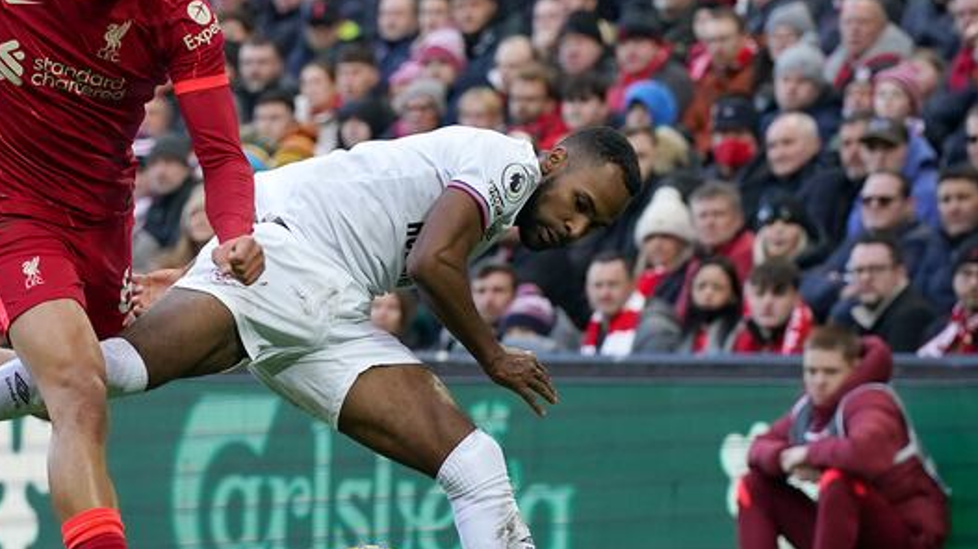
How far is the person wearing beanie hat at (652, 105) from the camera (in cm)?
1435.9
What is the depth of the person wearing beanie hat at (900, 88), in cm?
1324.2
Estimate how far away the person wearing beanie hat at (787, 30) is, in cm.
1435.9
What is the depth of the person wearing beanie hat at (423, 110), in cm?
1487.5
